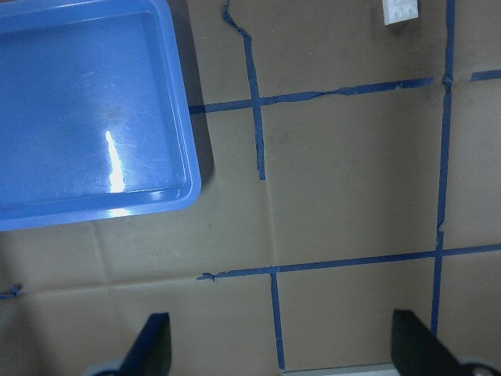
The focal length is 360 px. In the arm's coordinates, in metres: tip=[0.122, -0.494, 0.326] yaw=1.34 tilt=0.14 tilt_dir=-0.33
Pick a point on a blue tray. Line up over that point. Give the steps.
Blue tray: at (98, 145)
Spot straight below the gripper: (264, 168)
Gap right in the image ≈ -0.216 m
Gap up in the image ≈ 0.037 m
Image right, in the arm's axes = (cos(yaw), sin(yaw)) = (cos(1.34), sin(1.34)) = (0.229, 0.973)
Image up, in the arm's axes = (-sin(yaw), cos(yaw)) = (-0.973, 0.229)
Move = gap right × image right + gap up × image up = -0.216 × (0.229, 0.973) + 0.037 × (-0.973, 0.229) = (-0.085, -0.202) m
Goal = tip + move = (0.122, -0.494) + (-0.085, -0.202) = (0.037, -0.696) m
Length of the move = √((-0.085)² + (-0.202)²) = 0.219 m
Already lined up (within 0.02 m)? 0.219 ≥ 0.02, so no
